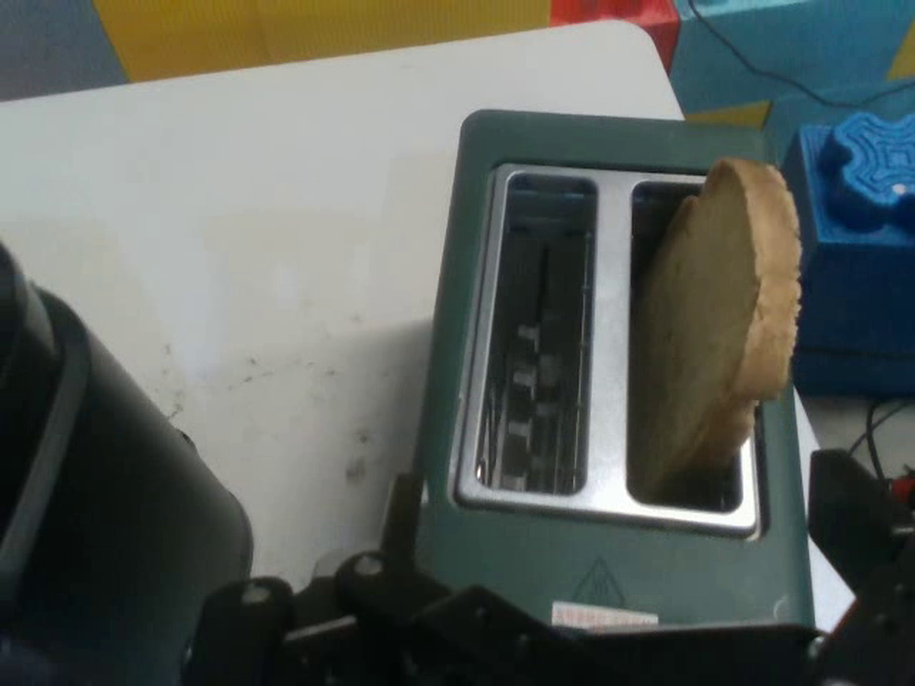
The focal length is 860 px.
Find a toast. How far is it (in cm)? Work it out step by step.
Position in the image: (724, 315)
Opposite edges: (698, 476), (733, 158)
Apparent span = sqrt((733 - 698)**2 + (476 - 158)**2) = 320 px
Real span ~ 10.6 cm
Depth = focal length * real span / apparent span = 860 * 10.6 / 320 = 28.5 cm
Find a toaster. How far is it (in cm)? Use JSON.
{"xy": [473, 286], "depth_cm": 31.8}
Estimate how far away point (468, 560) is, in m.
0.260
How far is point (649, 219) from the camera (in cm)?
35.1
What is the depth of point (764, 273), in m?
0.255
